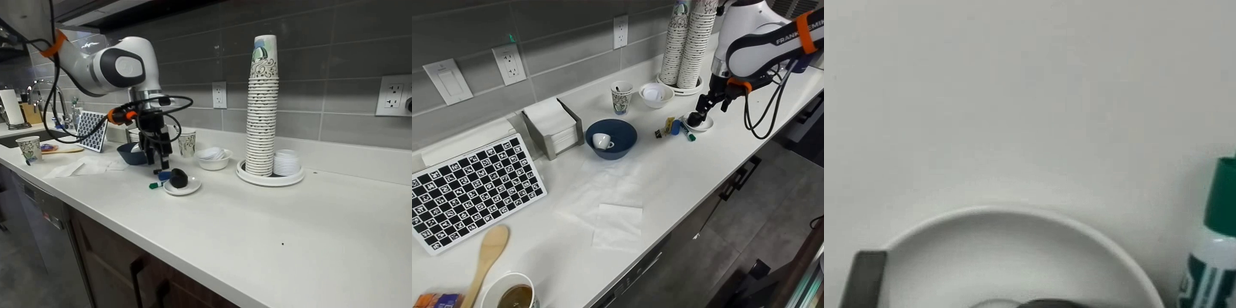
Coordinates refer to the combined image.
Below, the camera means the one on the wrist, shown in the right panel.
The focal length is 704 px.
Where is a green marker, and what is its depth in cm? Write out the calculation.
Pixel: (1205, 296)
Opposite edges: (1183, 276), (1232, 293)
Apparent size = √((1232 - 1183)² + (293 - 276)²) = 52 px
Real size ≈ 1.7 cm
Depth = focal length × real size / apparent size = 704 × 1.7 / 52 = 23.0 cm
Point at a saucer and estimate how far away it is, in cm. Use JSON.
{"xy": [925, 288], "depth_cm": 25.6}
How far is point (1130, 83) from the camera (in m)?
0.23
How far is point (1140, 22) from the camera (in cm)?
22.7
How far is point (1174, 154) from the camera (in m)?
0.24
